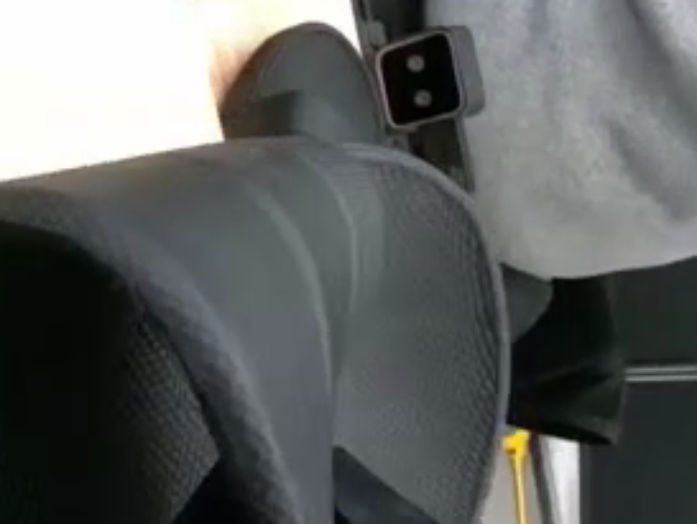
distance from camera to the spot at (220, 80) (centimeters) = 35
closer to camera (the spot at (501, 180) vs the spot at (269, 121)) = spot at (269, 121)
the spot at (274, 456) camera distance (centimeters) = 7
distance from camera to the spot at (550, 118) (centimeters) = 79
